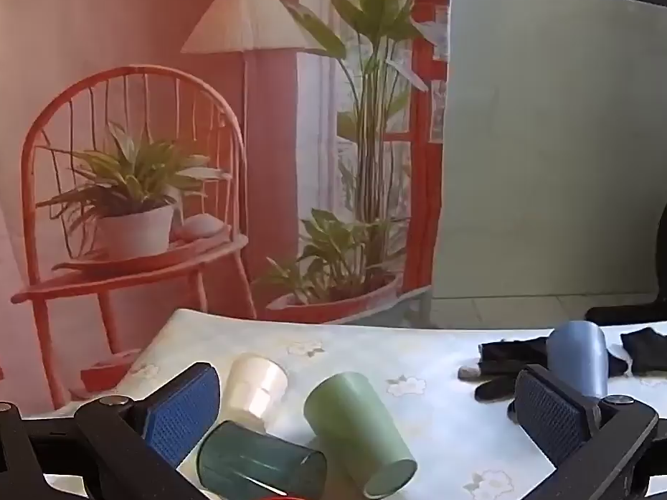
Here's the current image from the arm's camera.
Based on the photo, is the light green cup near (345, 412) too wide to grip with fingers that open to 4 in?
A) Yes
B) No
B
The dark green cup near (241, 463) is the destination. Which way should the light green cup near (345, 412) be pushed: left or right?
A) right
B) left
B
